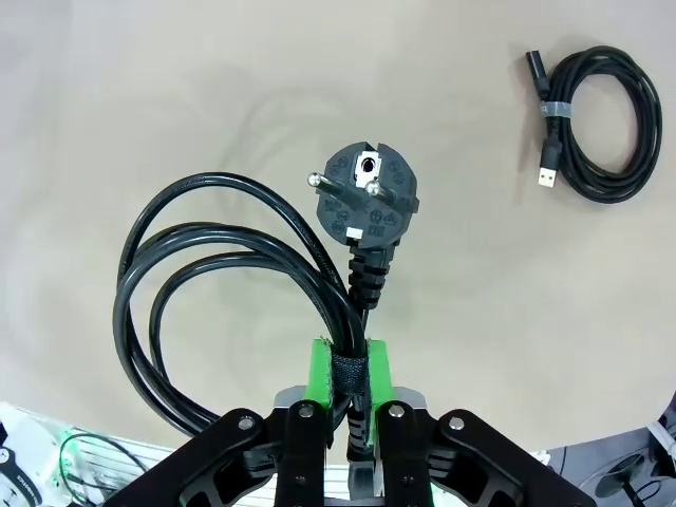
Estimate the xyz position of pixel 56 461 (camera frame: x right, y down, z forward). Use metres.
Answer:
(-0.523, 0.369, 0.499)

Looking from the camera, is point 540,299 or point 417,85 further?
point 540,299

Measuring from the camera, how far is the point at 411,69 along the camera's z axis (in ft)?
0.762

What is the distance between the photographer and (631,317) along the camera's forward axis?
0.942 ft

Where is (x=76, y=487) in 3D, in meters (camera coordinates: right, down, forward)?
(-0.502, 0.433, 0.516)

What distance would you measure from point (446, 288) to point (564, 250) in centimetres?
10.5

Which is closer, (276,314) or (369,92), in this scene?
(369,92)

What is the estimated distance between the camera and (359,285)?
0.137 meters

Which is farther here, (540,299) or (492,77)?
(540,299)

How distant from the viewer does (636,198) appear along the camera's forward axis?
0.253 metres

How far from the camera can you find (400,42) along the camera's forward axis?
227 mm

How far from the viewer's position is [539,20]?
8.45 inches

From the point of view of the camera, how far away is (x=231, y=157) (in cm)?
25.3

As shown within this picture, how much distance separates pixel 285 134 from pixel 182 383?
23.1 centimetres

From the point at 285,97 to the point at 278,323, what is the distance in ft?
0.547

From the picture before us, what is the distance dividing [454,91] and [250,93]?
0.458 feet

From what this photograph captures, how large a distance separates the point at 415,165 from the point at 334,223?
14.9 centimetres

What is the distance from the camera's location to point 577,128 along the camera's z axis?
239 mm

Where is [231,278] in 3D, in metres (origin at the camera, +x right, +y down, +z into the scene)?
(-0.079, 0.012, 0.280)

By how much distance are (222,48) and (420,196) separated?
17.5cm

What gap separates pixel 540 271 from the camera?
10.82 inches
